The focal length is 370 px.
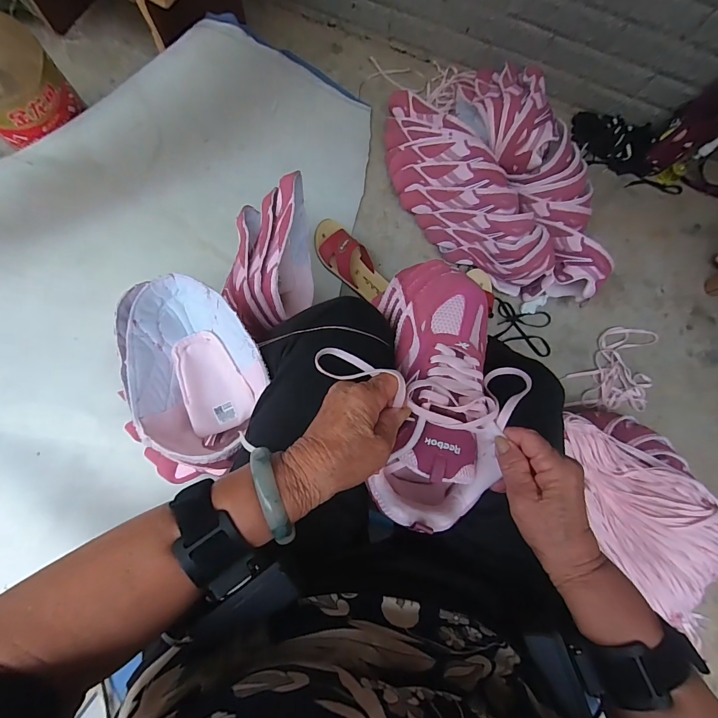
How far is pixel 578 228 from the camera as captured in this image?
2.512 feet

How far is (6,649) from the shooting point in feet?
0.602

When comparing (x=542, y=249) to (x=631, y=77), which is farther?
(x=631, y=77)

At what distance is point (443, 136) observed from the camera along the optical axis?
0.755 metres

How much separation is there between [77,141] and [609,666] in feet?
3.109

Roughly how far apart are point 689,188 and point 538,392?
0.890 metres

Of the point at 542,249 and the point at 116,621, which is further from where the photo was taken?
the point at 542,249

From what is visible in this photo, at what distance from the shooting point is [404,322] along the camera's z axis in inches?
15.60

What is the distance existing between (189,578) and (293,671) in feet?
0.259

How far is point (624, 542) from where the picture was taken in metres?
0.607

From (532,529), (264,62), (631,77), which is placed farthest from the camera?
(631,77)

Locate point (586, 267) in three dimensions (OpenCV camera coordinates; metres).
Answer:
(0.468, -0.188, 0.761)

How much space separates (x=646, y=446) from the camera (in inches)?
26.83

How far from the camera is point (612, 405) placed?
84.9 cm

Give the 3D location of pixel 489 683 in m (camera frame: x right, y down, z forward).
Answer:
(0.091, 0.227, 0.259)

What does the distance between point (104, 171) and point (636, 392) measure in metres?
1.181

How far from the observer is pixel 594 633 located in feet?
0.854

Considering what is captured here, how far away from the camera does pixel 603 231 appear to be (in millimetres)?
899

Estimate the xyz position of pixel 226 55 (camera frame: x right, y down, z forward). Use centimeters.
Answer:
(-24.3, -55.7, 67.9)

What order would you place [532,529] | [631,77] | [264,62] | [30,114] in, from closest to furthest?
[532,529], [30,114], [264,62], [631,77]

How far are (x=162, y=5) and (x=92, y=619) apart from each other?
2.730ft

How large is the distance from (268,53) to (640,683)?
3.259 ft
